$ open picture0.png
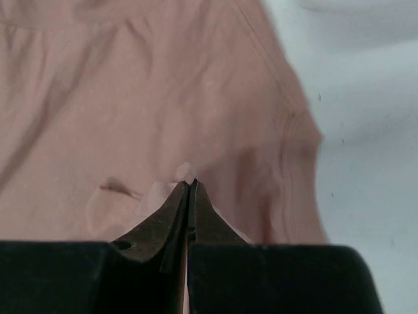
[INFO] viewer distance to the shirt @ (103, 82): 9.4 inches.
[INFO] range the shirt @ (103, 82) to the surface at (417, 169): 9.9 inches.
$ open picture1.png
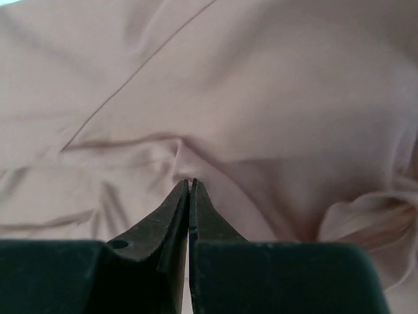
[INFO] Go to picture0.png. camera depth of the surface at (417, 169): 9.2 inches.
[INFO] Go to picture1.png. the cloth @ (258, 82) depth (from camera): 6.1 inches.
